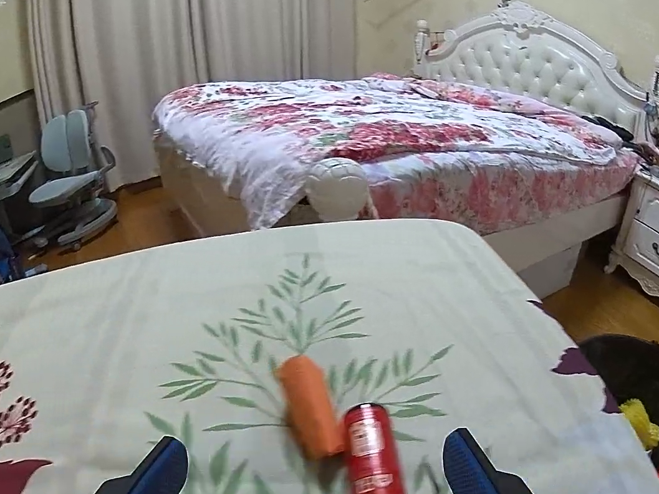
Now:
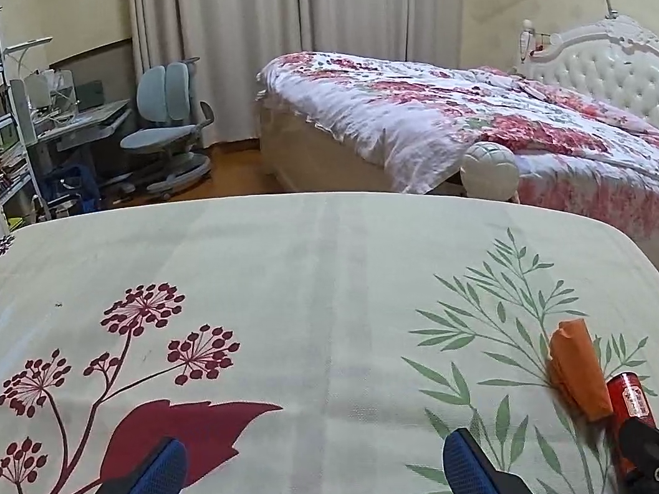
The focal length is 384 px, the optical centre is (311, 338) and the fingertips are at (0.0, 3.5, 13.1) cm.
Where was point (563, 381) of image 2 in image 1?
[293, 419]
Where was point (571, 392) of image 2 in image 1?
[298, 430]
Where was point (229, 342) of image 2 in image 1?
[32, 410]
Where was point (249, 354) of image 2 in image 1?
[42, 419]
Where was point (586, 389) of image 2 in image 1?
[305, 427]
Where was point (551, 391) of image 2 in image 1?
[285, 430]
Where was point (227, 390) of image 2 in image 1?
[23, 450]
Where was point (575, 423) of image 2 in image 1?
[306, 462]
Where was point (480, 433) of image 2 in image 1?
[194, 479]
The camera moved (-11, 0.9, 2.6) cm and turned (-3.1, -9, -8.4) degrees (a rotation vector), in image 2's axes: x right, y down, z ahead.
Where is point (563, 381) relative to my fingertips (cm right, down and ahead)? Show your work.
In image 1: (293, 419)
Lens distortion: too large to triangulate
Depth ≈ 16.1 cm
Right of the camera ≈ 12.6 cm
Down from the camera ≈ 2.2 cm
From the fingertips = (right, down, depth) - fingertips = (12.6, 2.2, 16.1) - (0.0, 3.5, 13.1) = (12.6, -1.3, 3.0) cm
Between the fingers? no
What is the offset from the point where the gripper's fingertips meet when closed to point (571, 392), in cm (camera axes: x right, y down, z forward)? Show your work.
In image 1: (298, 430)
Lens distortion: too large to triangulate
Depth ≈ 15.6 cm
Right of the camera ≈ 12.8 cm
Down from the camera ≈ 2.7 cm
From the fingertips = (right, down, depth) - fingertips = (12.8, 2.7, 15.6) - (0.0, 3.5, 13.1) = (12.8, -0.8, 2.5) cm
Between the fingers? no
